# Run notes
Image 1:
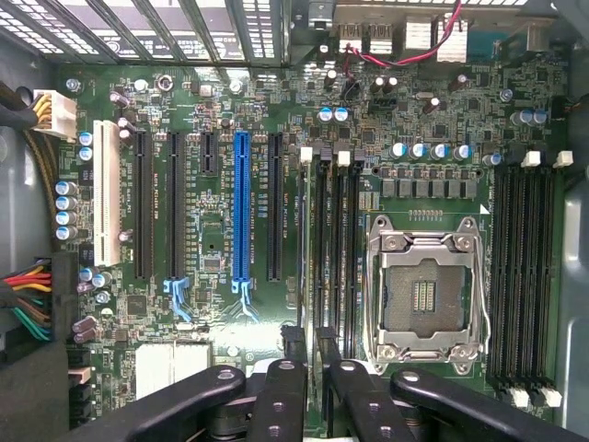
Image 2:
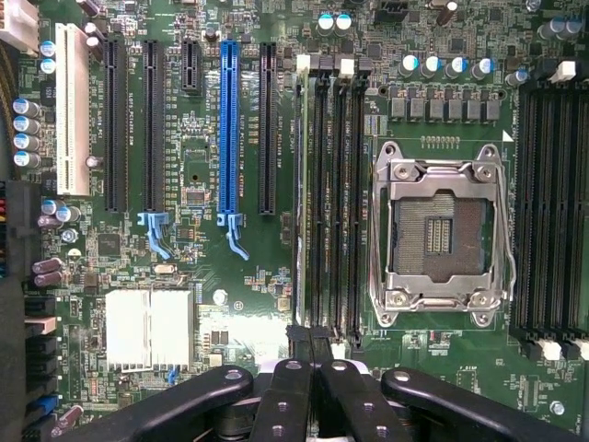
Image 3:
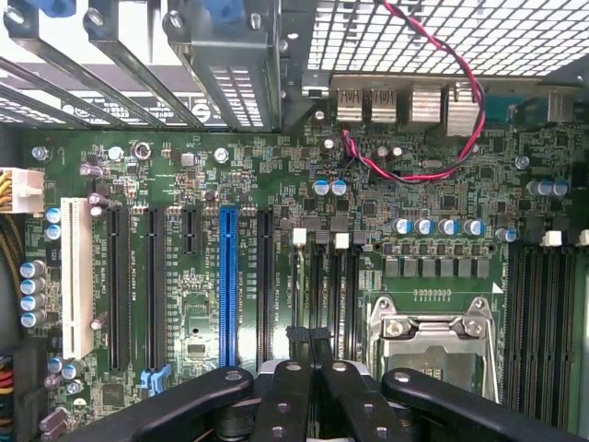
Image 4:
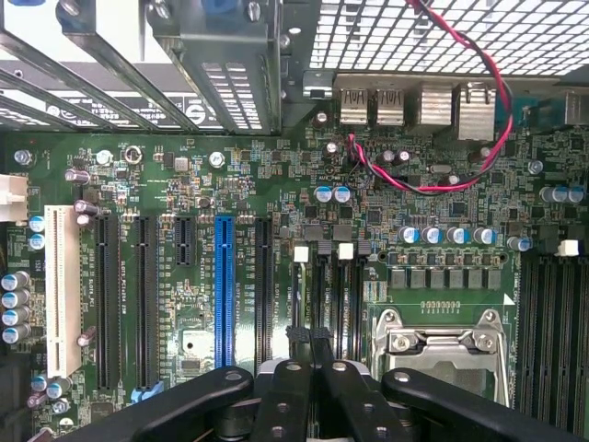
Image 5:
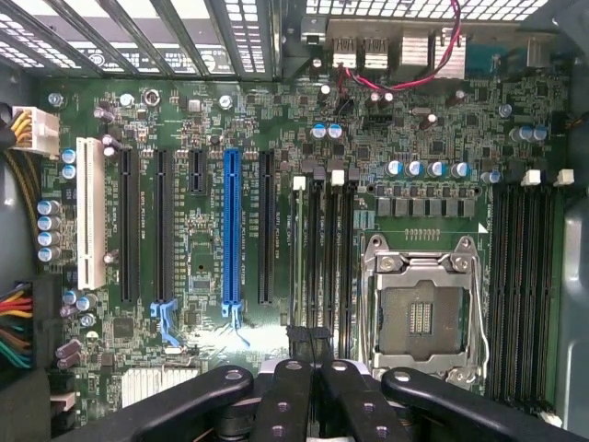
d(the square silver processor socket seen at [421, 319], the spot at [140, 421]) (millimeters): 185
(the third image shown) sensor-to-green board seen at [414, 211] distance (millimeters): 206
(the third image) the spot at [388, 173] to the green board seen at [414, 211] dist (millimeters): 30
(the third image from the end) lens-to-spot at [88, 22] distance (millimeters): 92
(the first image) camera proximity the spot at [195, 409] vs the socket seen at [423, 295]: spot at [195, 409]
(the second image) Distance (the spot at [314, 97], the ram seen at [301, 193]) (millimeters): 54
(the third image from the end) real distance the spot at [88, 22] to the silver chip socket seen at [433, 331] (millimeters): 205
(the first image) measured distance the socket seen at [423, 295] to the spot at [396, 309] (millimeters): 20
